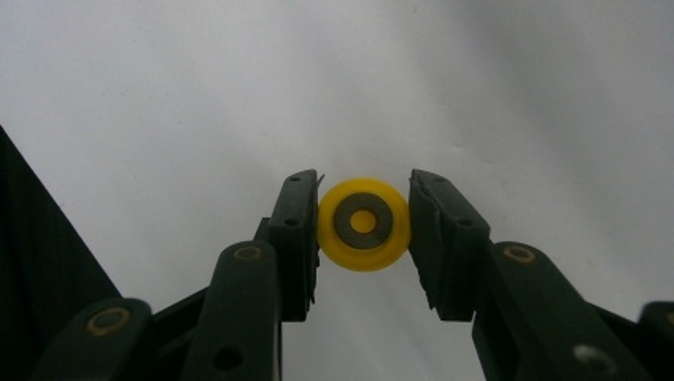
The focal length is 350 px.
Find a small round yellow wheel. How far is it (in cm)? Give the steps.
Pixel: (363, 234)
Edges: (363, 178), (363, 270)
Size in the image = 270 - 178 = 92 px
True size ~ 2.4 cm
Distance = focal length * true size / size in the image = 350 * 2.4 / 92 = 9.1 cm
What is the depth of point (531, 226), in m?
0.145
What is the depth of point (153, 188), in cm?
15.9
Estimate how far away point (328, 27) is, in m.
0.145
